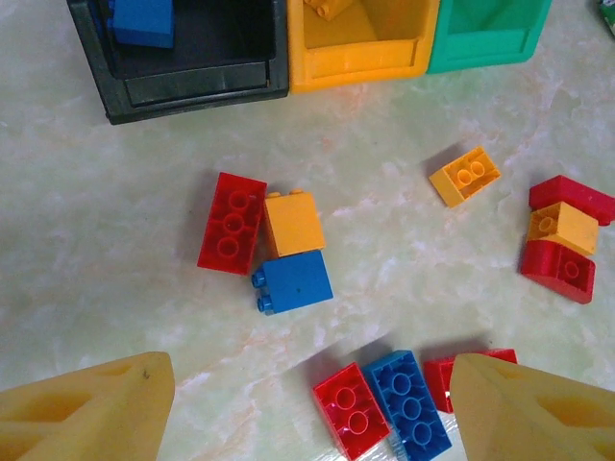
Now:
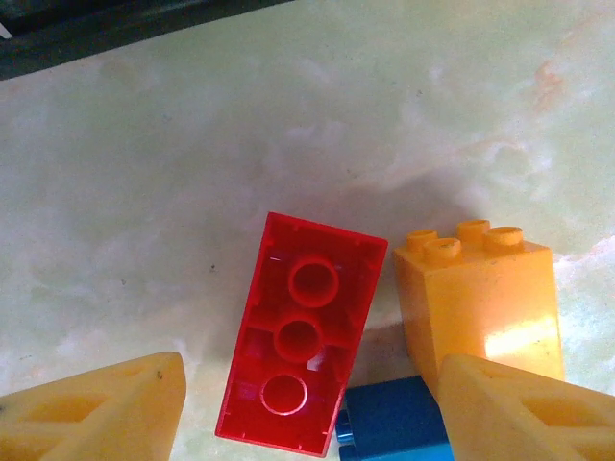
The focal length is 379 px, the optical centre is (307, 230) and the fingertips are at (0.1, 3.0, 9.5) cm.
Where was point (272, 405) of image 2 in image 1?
[223, 253]
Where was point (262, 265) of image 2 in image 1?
[218, 194]
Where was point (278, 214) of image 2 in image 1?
[224, 173]
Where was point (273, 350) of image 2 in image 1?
[222, 230]
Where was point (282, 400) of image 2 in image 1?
[227, 251]
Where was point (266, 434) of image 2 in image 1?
[220, 265]
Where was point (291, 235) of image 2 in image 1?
[229, 182]
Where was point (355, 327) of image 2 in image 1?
[255, 220]
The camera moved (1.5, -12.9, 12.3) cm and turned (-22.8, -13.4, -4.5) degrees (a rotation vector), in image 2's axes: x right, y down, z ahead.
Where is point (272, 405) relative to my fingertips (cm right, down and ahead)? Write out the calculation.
Match in image 1: (223, 253)
Lens distortion: small
With the camera's turn undone = (223, 253) rotated by (22.8, 13.4, 4.5) degrees = (316, 94)
Disparity in y = 94 − 405 = -311 px
Pixels from centre = 94 − 230 = -136 px
Depth = (focal length × move down − pixels from centre × move ahead) ÷ disparity = (379 × (-12.9) − (-136) × 12.3) ÷ (-311) = (-4889.1 − (-1672.8)) ÷ (-311) = -3216.3 ÷ (-311) = 10.3 cm
Right of the camera = (x − centre x) × depth ÷ focal length = (272 − 307) × 10.3 ÷ 379 = -1.0 cm
Down from the camera = (y − centre y) × depth ÷ focal length = (405 − 230) × 10.3 ÷ 379 = 4.8 cm
Offset = (right, down, depth) − fingertips = (-1.0, 4.8, 10.3) − (0.1, 3.0, 9.5) = (-1.1, 1.8, 0.8) cm
Between the fingers? no
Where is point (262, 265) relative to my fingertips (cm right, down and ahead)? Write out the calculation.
Match in image 1: (218, 194)
Lens distortion: small
With the camera's turn undone = (218, 194) rotated by (22.8, 13.4, 4.5) degrees = (314, 25)
Disparity in y = 25 − 265 = -240 px
Pixels from centre = 25 − 230 = -205 px
Depth = (focal length × move down − pixels from centre × move ahead) ÷ disparity = (379 × (-12.9) − (-205) × 12.3) ÷ (-240) = (-4889.1 − (-2521.5)) ÷ (-240) = -2367.6 ÷ (-240) = 9.9 cm
Right of the camera = (x − centre x) × depth ÷ focal length = (262 − 307) × 9.9 ÷ 379 = -1.2 cm
Down from the camera = (y − centre y) × depth ÷ focal length = (265 − 230) × 9.9 ÷ 379 = 0.9 cm
Offset = (right, down, depth) − fingertips = (-1.2, 0.9, 9.9) − (0.1, 3.0, 9.5) = (-1.3, -2.1, 0.4) cm
Between the fingers? maybe
